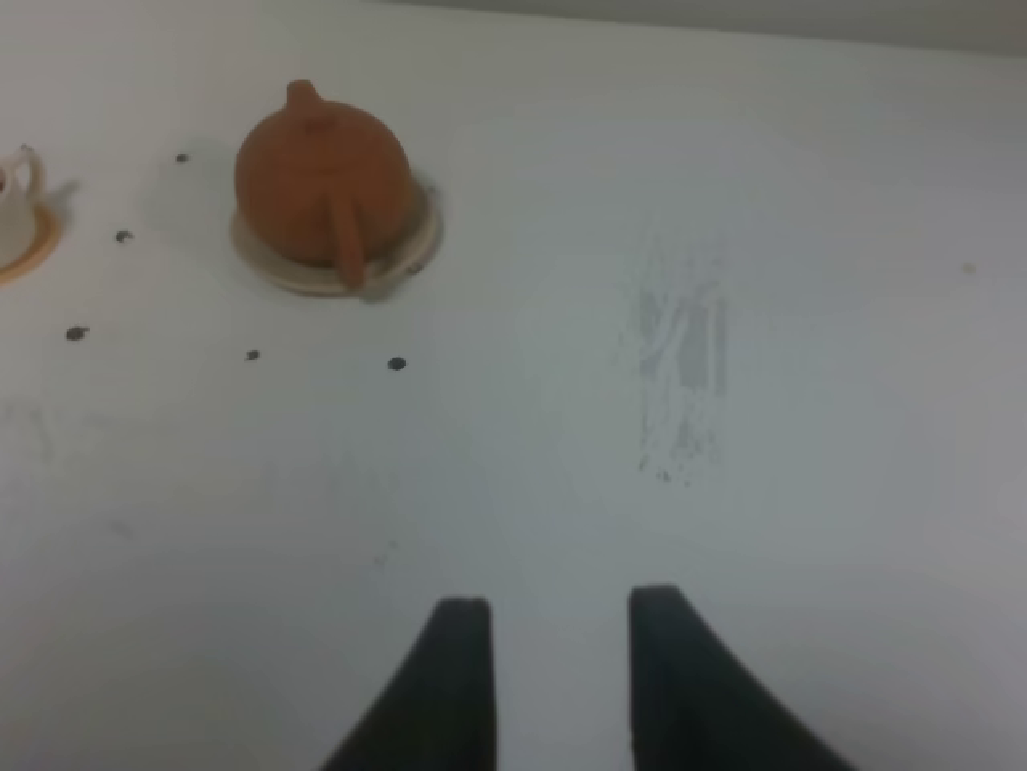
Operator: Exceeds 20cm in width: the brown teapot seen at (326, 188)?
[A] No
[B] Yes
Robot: A
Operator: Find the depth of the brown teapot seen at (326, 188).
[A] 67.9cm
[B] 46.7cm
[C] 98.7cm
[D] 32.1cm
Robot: B
